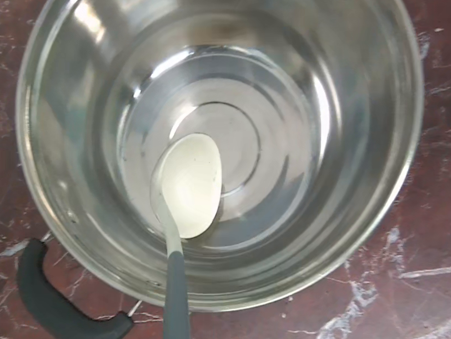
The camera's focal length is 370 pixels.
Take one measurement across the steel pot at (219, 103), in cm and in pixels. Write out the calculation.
Physical size ≈ 25.8 cm
Edges: (40, 14), (396, 192)
Apparent size = √((396 - 40)² + (192 - 14)²) = 398 px
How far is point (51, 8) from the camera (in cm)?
26.4
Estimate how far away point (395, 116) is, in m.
0.23
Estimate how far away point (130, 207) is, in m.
0.35
